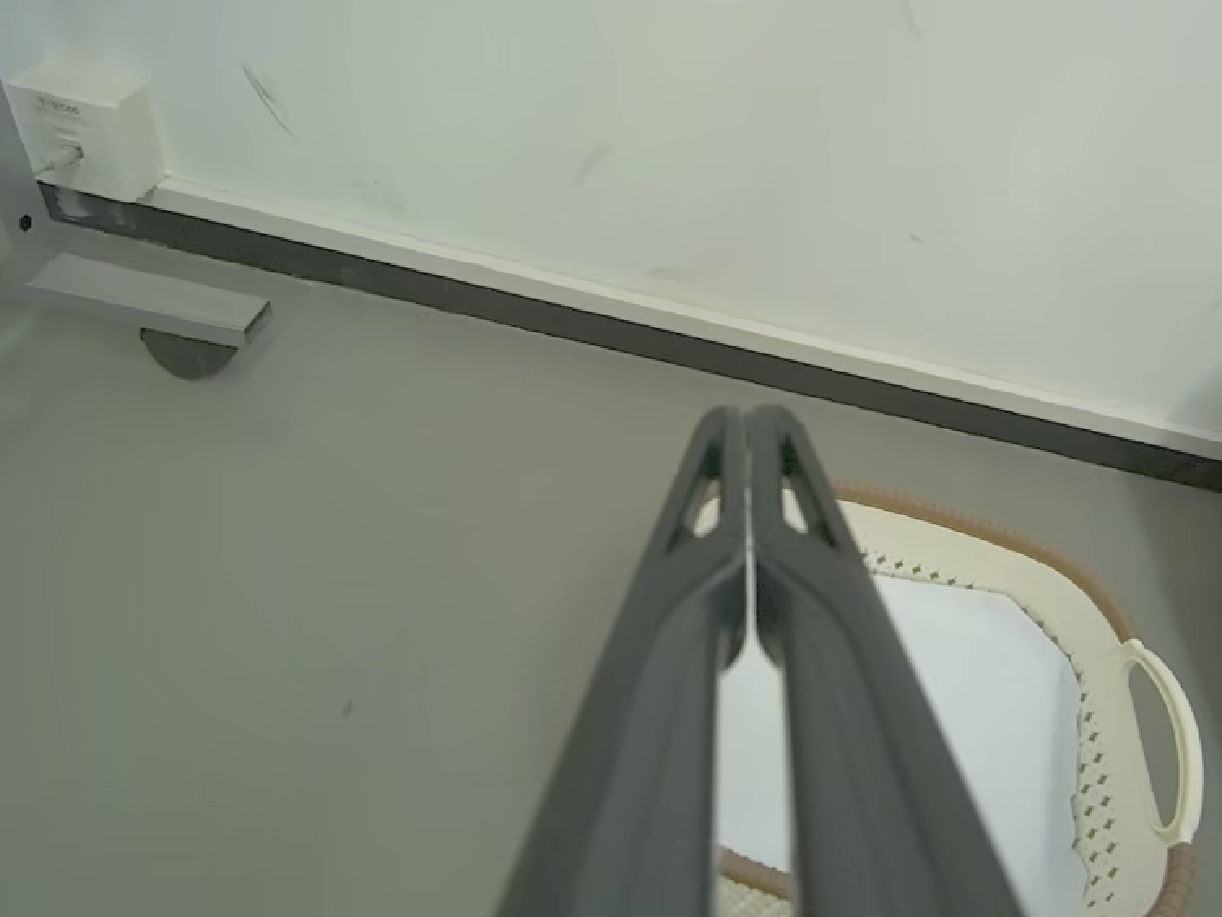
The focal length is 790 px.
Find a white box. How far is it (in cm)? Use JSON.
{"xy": [82, 106], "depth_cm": 60.6}
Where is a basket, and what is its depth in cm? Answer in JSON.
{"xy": [927, 545], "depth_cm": 53.2}
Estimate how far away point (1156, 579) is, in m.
0.72
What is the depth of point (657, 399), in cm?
75.0
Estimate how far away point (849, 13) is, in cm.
56.3
